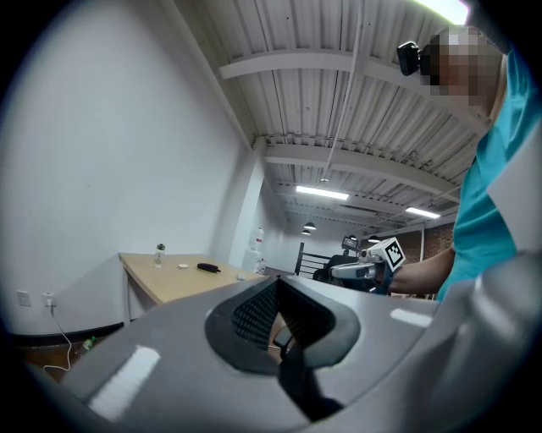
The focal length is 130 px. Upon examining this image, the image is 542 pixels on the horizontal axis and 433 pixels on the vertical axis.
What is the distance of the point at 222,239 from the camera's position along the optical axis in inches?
70.31

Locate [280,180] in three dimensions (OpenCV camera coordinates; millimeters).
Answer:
(238, -1003, 3673)

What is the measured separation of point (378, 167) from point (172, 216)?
291.2 cm

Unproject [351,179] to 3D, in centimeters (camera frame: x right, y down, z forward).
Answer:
(187.1, -83.0, 269.8)

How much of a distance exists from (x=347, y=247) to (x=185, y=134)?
1.684 metres

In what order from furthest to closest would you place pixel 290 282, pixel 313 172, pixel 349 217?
1. pixel 349 217
2. pixel 313 172
3. pixel 290 282

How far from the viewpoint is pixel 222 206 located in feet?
5.750

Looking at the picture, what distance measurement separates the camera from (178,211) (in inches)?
42.08

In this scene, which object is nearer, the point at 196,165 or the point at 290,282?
the point at 290,282

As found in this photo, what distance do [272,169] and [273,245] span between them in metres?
2.838

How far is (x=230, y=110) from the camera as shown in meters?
1.269

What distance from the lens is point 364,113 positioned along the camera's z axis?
1.172 m

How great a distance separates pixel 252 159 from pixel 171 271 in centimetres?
188.1

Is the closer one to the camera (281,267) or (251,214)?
(251,214)

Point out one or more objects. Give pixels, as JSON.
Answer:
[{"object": "ribbed metal ceiling", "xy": [296, 94]}]

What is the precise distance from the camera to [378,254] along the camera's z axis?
26.2 centimetres

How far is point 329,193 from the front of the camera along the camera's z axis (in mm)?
2501

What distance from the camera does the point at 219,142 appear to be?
1.406m
